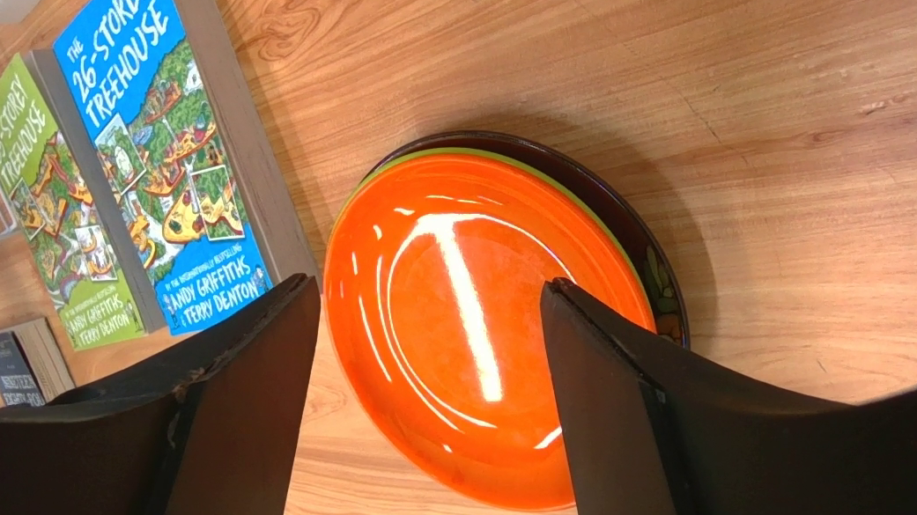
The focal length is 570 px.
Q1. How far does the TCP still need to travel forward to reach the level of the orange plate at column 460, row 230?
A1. About 0.054 m.

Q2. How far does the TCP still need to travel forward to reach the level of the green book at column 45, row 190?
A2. About 0.187 m.

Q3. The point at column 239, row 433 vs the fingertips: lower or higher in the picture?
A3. Lower.

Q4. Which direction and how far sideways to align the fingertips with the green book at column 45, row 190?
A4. 0.270 m left.

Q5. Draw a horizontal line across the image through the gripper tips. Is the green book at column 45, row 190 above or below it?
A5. Above.

